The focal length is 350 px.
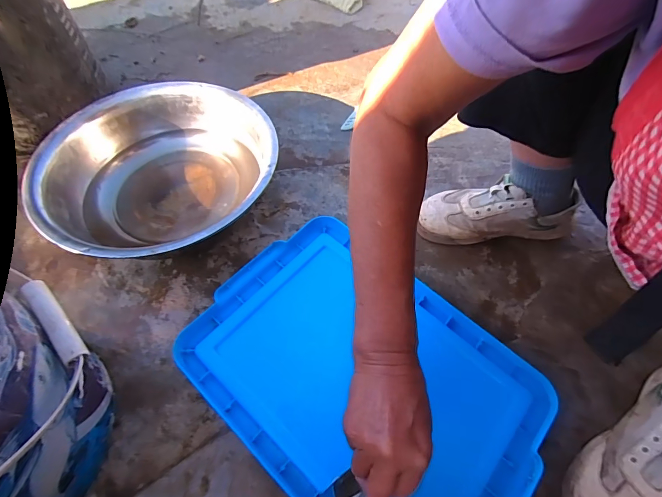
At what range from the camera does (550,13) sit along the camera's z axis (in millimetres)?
181

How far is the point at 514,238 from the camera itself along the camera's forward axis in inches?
22.05

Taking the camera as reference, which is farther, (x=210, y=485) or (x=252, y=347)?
(x=252, y=347)

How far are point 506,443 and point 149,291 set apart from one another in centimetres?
50.9

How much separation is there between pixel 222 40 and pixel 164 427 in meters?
0.82

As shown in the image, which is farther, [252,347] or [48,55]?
[48,55]

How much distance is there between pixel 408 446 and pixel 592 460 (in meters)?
0.28

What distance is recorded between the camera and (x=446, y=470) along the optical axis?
396 mm

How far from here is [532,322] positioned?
49.5 cm

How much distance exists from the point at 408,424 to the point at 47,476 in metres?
0.32

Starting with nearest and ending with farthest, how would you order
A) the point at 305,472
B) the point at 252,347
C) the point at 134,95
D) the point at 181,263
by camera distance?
the point at 305,472, the point at 252,347, the point at 181,263, the point at 134,95

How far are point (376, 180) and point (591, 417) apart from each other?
0.41m

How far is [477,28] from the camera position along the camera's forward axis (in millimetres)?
203

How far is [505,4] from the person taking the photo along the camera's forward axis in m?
0.19

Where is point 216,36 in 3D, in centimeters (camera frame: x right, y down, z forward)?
(-27.4, -50.8, 83.3)

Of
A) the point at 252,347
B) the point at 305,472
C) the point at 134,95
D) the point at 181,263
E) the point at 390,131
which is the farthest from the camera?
the point at 134,95

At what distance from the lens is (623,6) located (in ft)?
0.58

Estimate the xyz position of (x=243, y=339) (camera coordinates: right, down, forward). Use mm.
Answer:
(-117, 121, 464)

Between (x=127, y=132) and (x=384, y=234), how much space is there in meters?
0.55

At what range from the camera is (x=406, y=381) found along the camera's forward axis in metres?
0.29

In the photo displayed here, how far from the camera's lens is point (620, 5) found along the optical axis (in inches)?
6.95

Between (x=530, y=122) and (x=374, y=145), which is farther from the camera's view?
(x=530, y=122)

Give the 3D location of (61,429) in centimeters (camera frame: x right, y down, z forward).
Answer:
(-24.7, 16.6, 31.8)
